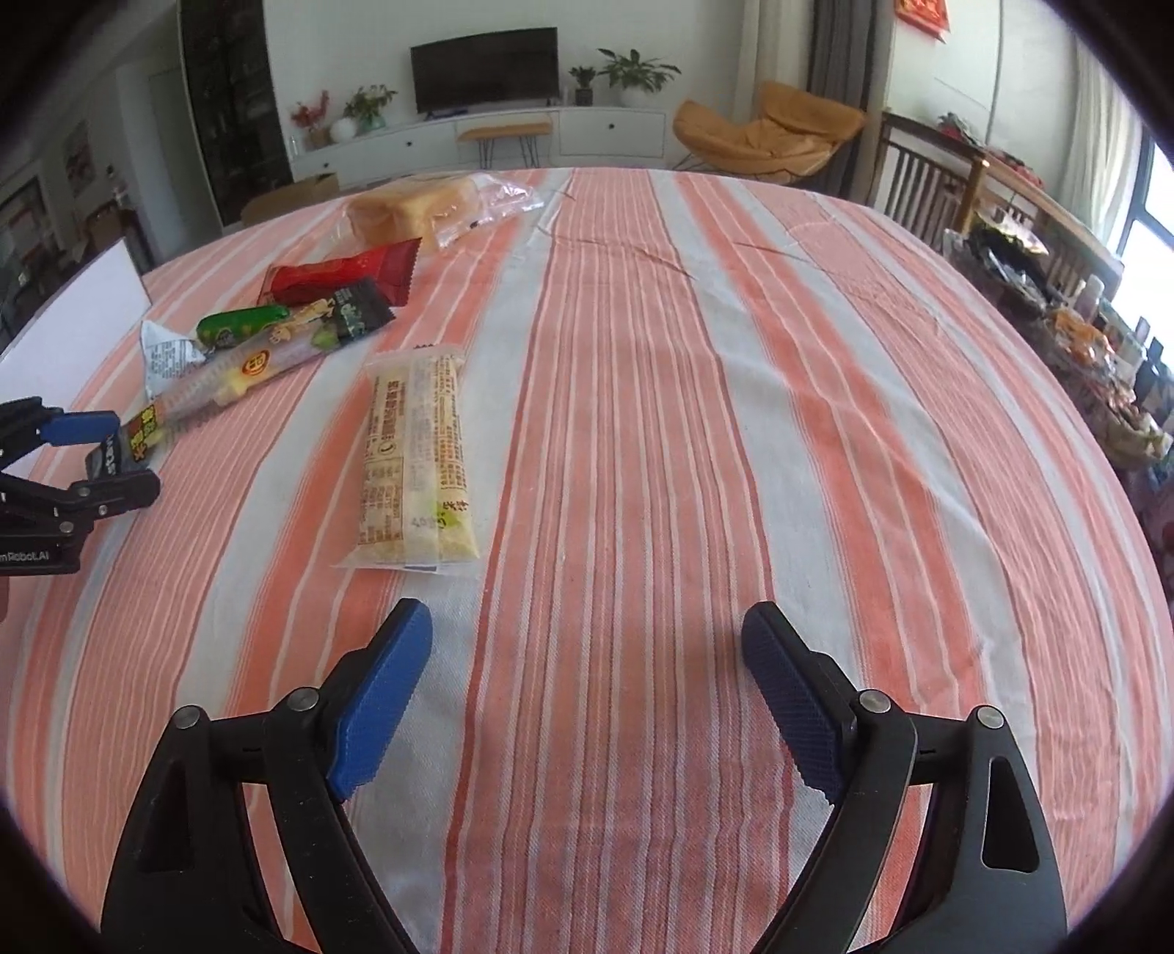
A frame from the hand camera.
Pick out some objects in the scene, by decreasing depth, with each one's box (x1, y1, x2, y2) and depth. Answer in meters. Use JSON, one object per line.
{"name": "white tv cabinet", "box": [291, 106, 667, 189], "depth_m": 1.987}
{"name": "tan leather chair", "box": [241, 173, 340, 227], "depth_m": 1.860}
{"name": "wooden stool", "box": [458, 120, 553, 170], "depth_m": 1.858}
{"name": "tan leather chair", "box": [673, 81, 865, 184], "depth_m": 1.289}
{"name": "bagged bread", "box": [347, 172, 544, 254], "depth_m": 0.238}
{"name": "red snack packet", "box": [258, 238, 420, 307], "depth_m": 0.221}
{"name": "green snack packet", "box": [196, 305, 290, 350], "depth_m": 0.205}
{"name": "bagged bread", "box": [343, 346, 479, 571], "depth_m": 0.136}

